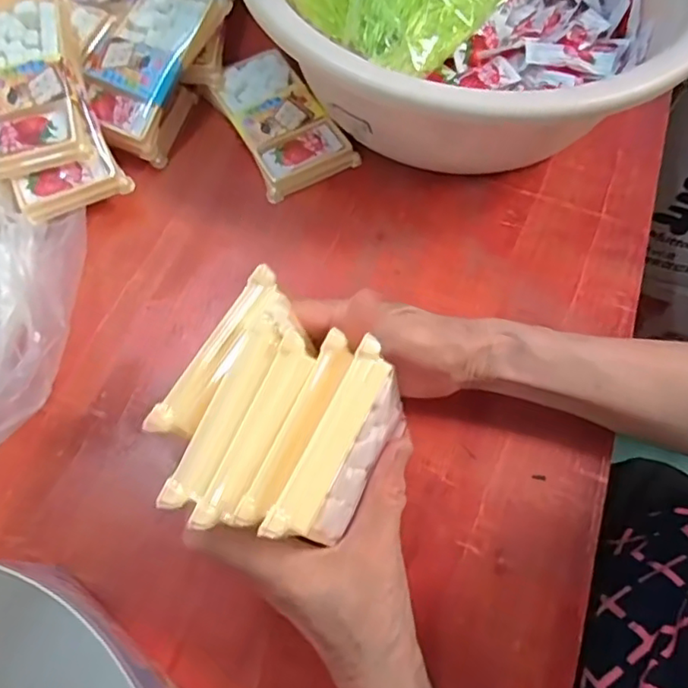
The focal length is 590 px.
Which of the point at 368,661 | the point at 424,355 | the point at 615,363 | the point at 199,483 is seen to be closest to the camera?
the point at 199,483

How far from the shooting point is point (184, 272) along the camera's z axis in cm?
40.9

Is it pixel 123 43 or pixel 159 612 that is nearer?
pixel 159 612

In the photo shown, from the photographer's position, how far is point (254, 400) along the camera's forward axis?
0.728 feet

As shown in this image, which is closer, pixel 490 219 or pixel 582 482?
pixel 582 482

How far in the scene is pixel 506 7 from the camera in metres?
0.441

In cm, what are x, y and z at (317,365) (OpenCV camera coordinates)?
(-1.0, 0.8, 22.5)

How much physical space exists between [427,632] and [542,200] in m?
0.306

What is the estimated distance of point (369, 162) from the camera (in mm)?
447

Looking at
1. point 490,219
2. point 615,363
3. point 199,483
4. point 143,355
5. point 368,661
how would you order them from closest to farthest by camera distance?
point 199,483 → point 368,661 → point 615,363 → point 143,355 → point 490,219

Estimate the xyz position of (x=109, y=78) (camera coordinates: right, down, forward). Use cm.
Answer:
(-17.2, -19.5, 43.5)

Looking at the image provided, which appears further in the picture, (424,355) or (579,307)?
(579,307)

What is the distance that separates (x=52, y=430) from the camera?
14.15 inches

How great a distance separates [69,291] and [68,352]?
0.138 feet

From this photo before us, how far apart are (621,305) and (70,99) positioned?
0.397 meters

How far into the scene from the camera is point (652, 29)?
16.44 inches

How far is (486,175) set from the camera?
44.1 centimetres

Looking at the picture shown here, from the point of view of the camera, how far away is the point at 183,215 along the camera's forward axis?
1.410 ft

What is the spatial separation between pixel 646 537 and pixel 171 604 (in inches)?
12.40

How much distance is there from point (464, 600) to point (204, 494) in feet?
0.592

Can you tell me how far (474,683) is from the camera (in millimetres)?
306

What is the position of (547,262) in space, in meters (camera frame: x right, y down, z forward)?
(0.143, -0.057, 0.417)
